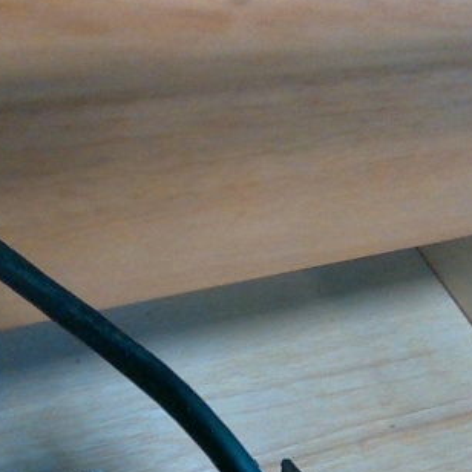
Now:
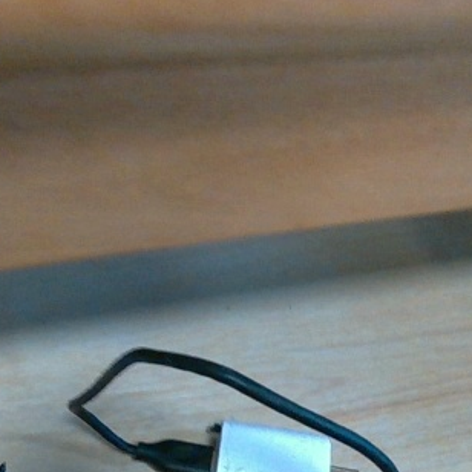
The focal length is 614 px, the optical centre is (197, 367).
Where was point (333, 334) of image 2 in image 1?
[200, 386]
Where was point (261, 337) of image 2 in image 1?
[113, 396]
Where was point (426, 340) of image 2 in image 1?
[309, 385]
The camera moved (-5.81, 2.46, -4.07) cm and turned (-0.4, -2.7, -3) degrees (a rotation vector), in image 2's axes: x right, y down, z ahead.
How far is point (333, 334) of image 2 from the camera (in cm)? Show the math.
Same point in image 1: (200, 386)
Lens distortion: small
Without the rotation = (200, 386) rotated by (0.4, 2.7, 3) degrees = (228, 383)
Disparity in x = 228 - 333 = -105 px
Pixels from centre = 228 - 197 = 31 px
Depth = (focal length * move right - pixels from centre * move ahead) / disparity = (614 * (-5.81) - 31 * (-4.07)) / (-105) = (-3567.34 - (-126.17)) / (-105) = -3441.17 / (-105) = 32.8 cm
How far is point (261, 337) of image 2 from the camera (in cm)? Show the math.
Same point in image 1: (113, 396)
Lens distortion: small
Without the rotation = (113, 396) rotated by (0.4, 2.7, 3) degrees = (141, 388)
Disparity in x = 141 - 261 = -120 px
Pixels from centre = 141 - 197 = -56 px
Depth = (focal length * move right - pixels from centre * move ahead) / disparity = (614 * (-5.81) - (-56) * (-4.07)) / (-120) = (-3567.34 - 227.92) / (-120) = -3795.26 / (-120) = 31.6 cm
